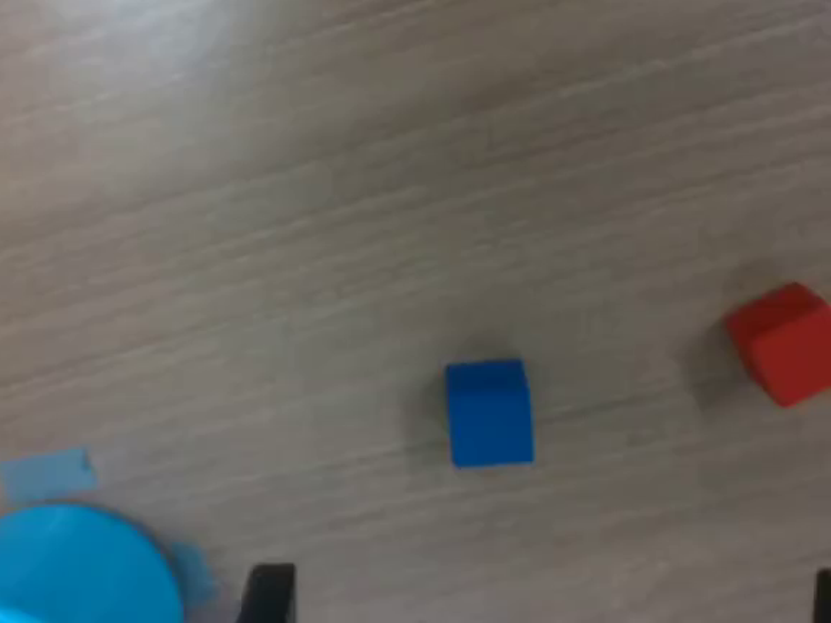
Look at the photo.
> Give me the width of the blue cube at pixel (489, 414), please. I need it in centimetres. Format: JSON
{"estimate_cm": 2.6}
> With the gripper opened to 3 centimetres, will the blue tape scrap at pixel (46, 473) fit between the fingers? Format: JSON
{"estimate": true}
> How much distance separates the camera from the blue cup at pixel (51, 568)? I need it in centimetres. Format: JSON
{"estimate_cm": 27.3}
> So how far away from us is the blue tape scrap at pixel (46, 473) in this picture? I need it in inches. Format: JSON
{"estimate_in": 12.3}
